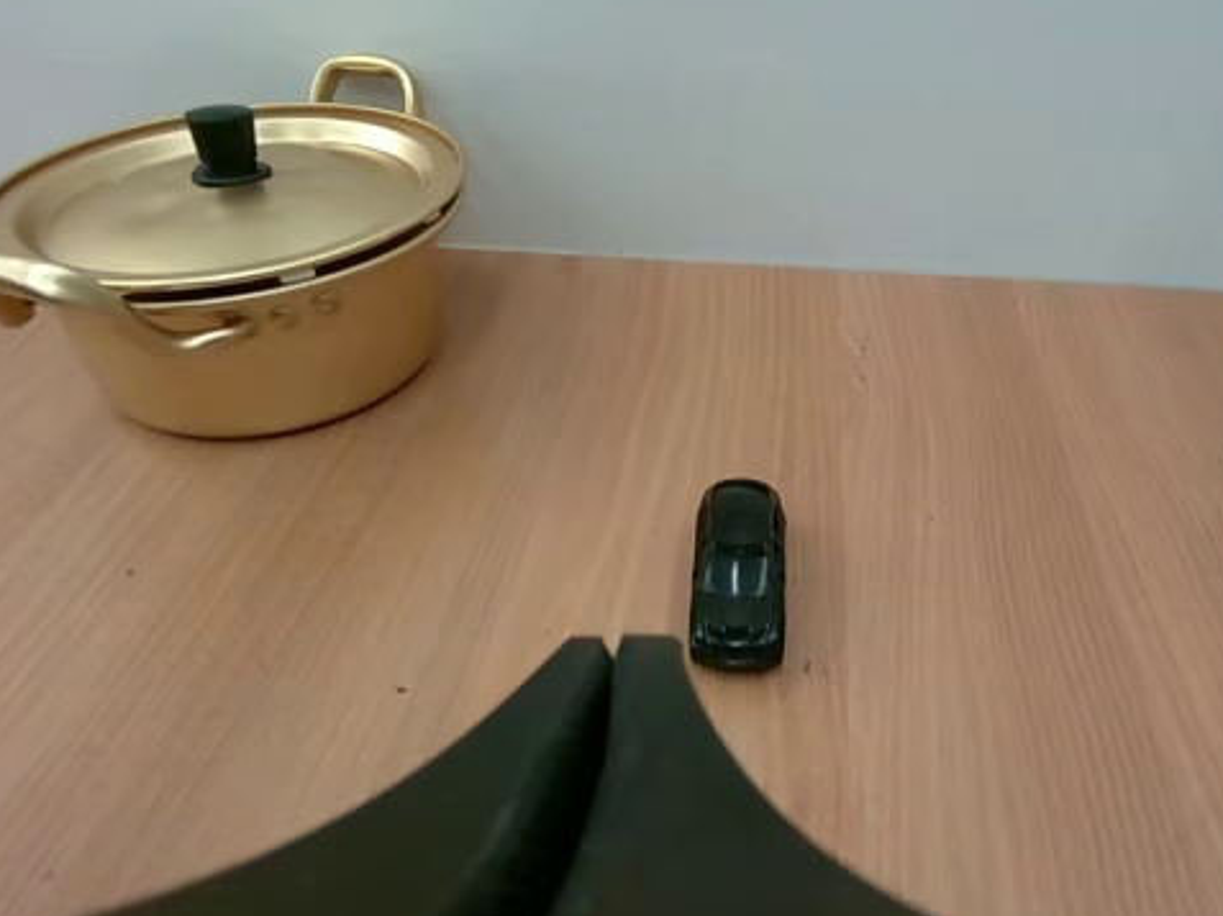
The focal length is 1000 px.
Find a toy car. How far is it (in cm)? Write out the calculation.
Location: (739, 570)
Edge pixels: (693, 576), (785, 576)
Apparent span = 785 - 693 = 92 px
Real span ~ 2.6 cm
Distance from the camera = focal length * real span / apparent span = 1000 * 2.6 / 92 = 28.3 cm
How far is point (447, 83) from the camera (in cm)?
44.6
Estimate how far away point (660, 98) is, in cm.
44.4
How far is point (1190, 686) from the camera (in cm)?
27.7
